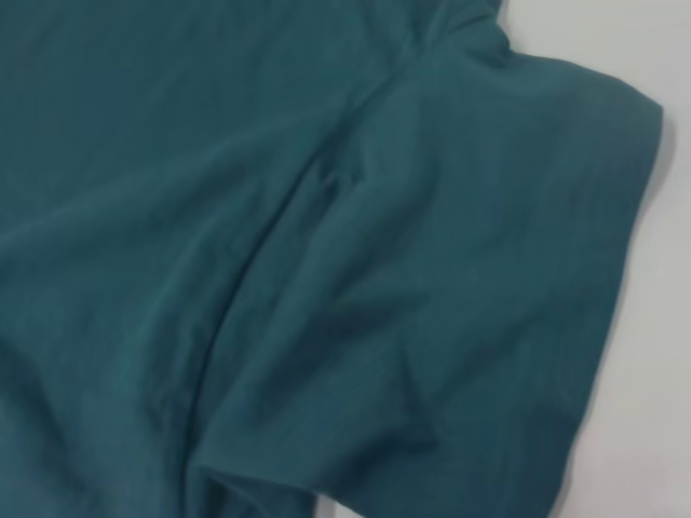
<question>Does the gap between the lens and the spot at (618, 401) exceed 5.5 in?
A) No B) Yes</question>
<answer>B) Yes</answer>
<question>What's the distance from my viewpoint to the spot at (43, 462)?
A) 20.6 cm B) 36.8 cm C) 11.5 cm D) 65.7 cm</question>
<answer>A) 20.6 cm</answer>
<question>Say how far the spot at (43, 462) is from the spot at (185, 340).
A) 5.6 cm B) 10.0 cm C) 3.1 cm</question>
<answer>A) 5.6 cm</answer>
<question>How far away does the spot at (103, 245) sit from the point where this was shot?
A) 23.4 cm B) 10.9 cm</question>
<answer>A) 23.4 cm</answer>
